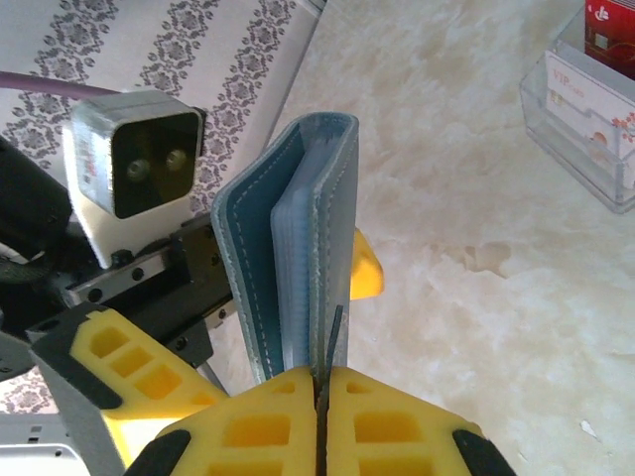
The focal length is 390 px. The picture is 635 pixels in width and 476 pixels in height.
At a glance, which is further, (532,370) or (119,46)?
(119,46)

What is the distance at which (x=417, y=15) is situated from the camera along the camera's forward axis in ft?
1.613

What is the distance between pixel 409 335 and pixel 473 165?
161mm

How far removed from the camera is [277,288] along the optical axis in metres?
0.102

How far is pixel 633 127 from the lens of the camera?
0.212 metres

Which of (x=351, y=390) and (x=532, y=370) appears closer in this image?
(x=351, y=390)

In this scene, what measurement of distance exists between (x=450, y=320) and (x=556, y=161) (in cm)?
14.4

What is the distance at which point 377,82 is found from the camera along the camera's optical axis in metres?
0.512

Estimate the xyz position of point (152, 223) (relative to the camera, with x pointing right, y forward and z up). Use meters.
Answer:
(-0.076, 0.178, 0.009)

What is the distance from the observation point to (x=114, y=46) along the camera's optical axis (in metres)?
0.636

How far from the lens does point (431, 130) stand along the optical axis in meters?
0.402

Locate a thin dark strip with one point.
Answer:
[337,332]

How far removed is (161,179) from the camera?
16.3 centimetres

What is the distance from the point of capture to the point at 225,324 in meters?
0.622

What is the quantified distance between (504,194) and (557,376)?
14.1 cm

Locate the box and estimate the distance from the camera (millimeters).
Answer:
(585, 109), 244 millimeters

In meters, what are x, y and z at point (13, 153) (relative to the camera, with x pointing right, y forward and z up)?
(-0.148, 0.187, 0.043)

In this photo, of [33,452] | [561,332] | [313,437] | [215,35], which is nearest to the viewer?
[313,437]

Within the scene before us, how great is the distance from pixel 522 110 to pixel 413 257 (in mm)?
155
